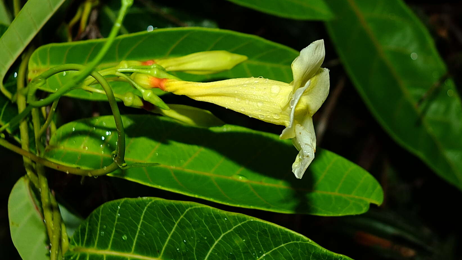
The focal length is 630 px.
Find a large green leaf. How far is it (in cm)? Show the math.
Location: (220, 165)
Edges: (57, 135), (382, 195)
Apparent size = sqrt((382 - 57)^2 + (195 - 135)^2) = 330 px
True size ≈ 8.2 cm
Distance from the camera = focal length * true size / apparent size = 630 * 8.2 / 330 = 15.7 cm
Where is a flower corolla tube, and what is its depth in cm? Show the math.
Location: (269, 98)
Edges: (135, 78), (319, 105)
Apparent size = sqrt((319 - 135)^2 + (105 - 78)^2) = 186 px
True size ≈ 4.4 cm
Distance from the camera = focal length * true size / apparent size = 630 * 4.4 / 186 = 14.9 cm
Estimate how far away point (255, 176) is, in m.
0.158
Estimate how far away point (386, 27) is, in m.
0.233
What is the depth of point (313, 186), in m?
0.160
